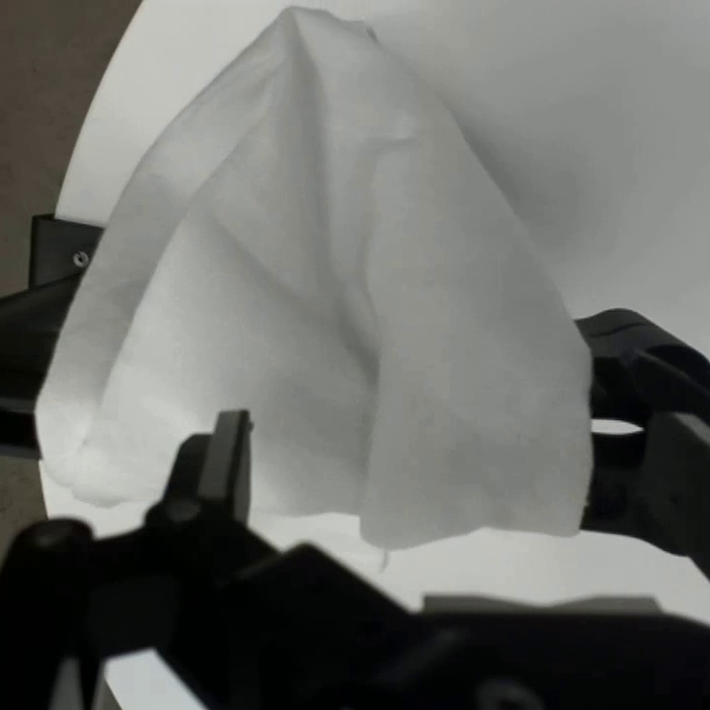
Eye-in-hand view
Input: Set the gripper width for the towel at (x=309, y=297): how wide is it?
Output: ~13.8 centimeters
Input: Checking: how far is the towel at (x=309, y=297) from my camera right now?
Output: ~19.7 centimeters
